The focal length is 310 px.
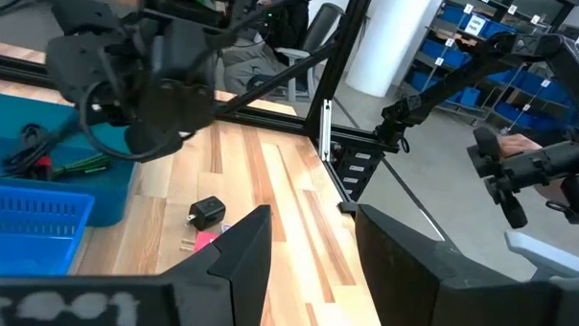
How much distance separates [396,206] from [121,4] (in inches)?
89.91

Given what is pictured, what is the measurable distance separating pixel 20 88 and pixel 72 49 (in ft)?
1.456

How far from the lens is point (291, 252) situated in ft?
1.472

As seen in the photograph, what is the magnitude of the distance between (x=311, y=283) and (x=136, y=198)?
0.890 feet

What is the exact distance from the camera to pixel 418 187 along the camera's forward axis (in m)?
2.853

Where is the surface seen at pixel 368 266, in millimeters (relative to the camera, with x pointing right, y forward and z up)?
(24, 93, -31)

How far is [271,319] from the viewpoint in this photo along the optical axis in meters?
0.350

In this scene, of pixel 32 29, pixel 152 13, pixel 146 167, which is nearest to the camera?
pixel 152 13

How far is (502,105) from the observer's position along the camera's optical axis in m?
5.216

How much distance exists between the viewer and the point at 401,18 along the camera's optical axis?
4193mm

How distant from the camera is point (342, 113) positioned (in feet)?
12.577

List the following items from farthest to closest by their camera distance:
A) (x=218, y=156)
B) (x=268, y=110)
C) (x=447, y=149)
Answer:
(x=447, y=149), (x=268, y=110), (x=218, y=156)

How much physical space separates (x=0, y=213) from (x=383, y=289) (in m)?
0.407

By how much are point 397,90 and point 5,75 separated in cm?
538.7

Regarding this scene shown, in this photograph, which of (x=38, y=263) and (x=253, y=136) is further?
(x=253, y=136)

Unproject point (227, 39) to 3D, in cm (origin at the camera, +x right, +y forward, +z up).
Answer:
(-5.3, 26.6, 10.6)

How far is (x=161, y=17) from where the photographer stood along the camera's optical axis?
24.7 centimetres

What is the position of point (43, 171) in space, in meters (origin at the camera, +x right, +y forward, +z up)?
(-0.308, 0.384, -0.010)

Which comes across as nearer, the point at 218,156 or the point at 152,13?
the point at 152,13

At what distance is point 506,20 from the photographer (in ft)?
15.277

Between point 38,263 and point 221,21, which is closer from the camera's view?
point 221,21

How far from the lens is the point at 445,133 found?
4752 millimetres

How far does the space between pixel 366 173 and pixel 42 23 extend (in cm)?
385.4
